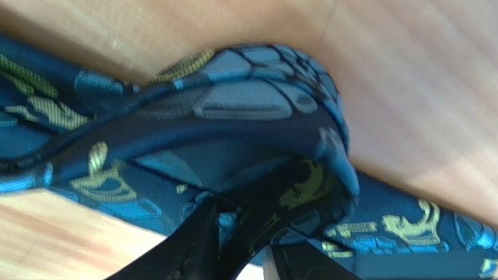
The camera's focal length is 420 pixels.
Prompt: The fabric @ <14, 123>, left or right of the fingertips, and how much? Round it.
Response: Best guess: 0.06 m left.

